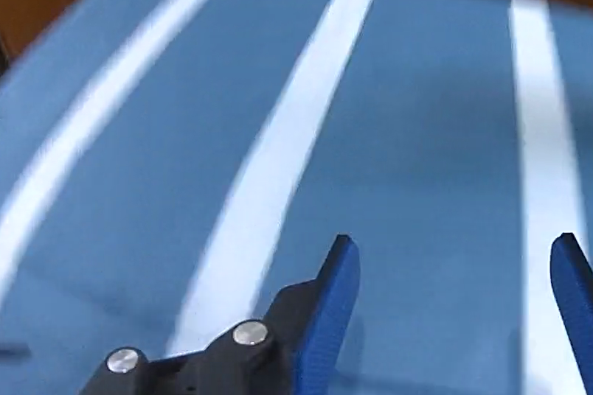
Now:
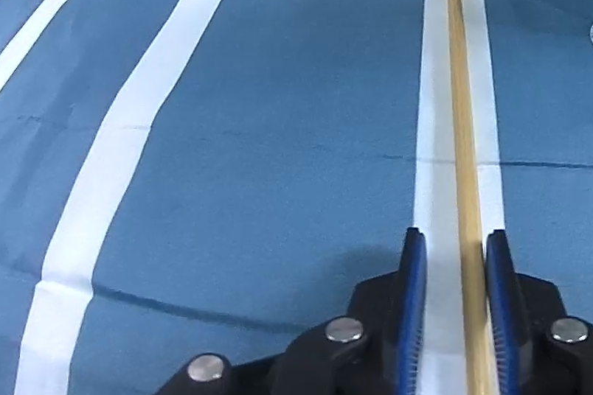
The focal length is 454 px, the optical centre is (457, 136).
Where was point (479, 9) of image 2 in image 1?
[565, 125]
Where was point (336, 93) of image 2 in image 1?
[457, 197]
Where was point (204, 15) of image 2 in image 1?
[320, 98]
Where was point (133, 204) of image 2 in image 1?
[275, 277]
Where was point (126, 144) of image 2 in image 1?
[258, 218]
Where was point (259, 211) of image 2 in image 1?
[401, 295]
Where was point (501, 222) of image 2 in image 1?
hidden
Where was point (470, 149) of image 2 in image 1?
hidden
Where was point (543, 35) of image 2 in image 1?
out of view
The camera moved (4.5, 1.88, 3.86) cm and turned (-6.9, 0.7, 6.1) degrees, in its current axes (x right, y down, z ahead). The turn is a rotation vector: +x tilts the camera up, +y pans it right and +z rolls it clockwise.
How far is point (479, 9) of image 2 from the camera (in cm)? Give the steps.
Same point in image 1: (565, 125)
Lens distortion: small
Corrected for the turn = (565, 125) rotated by (6.9, -0.7, -6.1) degrees = (556, 59)
Disparity in x = 556 - 479 = 77 px
Pixels from centre = 556 - 457 = 99 px
Depth = (focal length * move right - pixels from centre * move ahead) / disparity = (454 * 4.5 - 99 * 3.86) / 77 = (2043 - 382.14) / 77 = 1660.86 / 77 = 21.6 cm
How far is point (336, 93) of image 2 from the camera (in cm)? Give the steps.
Same point in image 1: (457, 197)
Lens distortion: small
Corrected for the turn = (457, 197) rotated by (6.9, -0.7, -6.1) degrees = (455, 142)
Disparity in x = 455 - 336 = 119 px
Pixels from centre = 455 - 457 = -2 px
Depth = (focal length * move right - pixels from centre * move ahead) / disparity = (454 * 4.5 - (-2) * 3.86) / 119 = (2043 - (-7.72)) / 119 = 2050.72 / 119 = 17.2 cm
